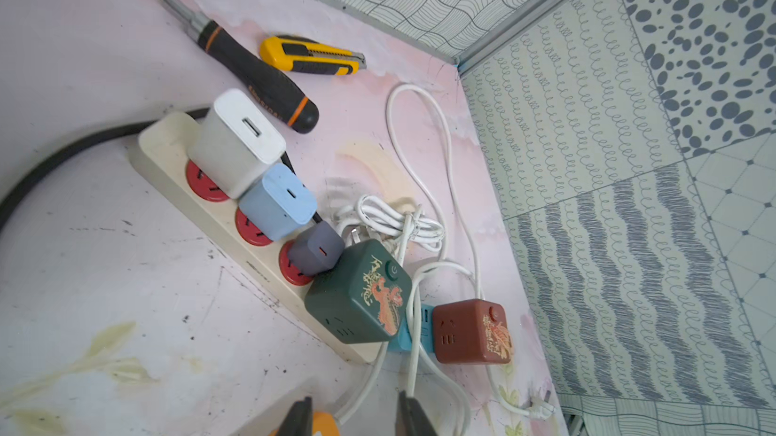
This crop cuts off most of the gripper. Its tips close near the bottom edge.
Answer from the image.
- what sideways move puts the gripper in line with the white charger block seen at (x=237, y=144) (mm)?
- Left 72 millimeters
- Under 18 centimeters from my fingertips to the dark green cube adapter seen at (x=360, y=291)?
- Yes
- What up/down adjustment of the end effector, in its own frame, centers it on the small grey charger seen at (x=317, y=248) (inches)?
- Down 1.0 inches
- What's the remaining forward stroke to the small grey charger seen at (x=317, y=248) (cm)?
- 14.7 centimeters
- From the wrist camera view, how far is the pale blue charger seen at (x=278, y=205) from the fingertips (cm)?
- 15.0 centimeters
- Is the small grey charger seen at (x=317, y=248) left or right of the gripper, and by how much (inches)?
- Left 1.1 inches
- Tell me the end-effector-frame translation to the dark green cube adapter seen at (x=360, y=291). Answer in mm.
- Right 4 millimeters / down 41 millimeters / forward 119 millimeters
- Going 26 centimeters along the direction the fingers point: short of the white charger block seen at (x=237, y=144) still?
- No
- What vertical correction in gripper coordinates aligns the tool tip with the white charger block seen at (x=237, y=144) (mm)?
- Up 49 millimeters
